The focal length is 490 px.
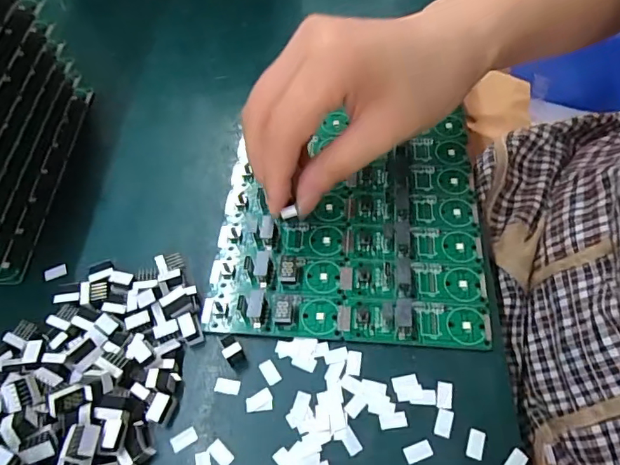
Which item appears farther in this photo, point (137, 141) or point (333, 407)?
point (137, 141)

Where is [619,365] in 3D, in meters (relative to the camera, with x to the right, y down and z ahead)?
(0.164, 0.070, 0.259)

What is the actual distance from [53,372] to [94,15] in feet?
0.997

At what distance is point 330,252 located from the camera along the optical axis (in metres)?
0.256

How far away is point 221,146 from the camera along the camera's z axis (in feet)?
1.011

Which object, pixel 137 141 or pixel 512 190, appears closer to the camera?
pixel 137 141

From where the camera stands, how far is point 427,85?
8.70 inches

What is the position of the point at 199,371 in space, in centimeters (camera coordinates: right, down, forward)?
(-5.2, 6.5, 23.0)

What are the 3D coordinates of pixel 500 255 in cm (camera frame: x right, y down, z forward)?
(12.9, 1.5, 33.2)

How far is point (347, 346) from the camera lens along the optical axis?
231 millimetres

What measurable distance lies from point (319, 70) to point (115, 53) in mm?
229

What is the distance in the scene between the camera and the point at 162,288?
23.9 cm

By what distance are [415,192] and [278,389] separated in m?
0.129

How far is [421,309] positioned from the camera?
237 mm

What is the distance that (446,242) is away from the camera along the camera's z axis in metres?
0.256

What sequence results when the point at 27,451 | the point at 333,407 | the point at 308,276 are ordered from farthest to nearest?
the point at 308,276
the point at 333,407
the point at 27,451

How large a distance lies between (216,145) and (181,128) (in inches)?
1.23

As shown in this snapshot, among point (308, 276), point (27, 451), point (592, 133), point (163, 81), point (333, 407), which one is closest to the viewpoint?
point (27, 451)

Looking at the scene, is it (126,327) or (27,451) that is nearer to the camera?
(27,451)

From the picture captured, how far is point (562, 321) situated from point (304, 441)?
0.584 ft

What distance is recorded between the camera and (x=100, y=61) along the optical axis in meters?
0.356

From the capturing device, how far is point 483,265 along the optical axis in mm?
247

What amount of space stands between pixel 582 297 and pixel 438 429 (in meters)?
0.136
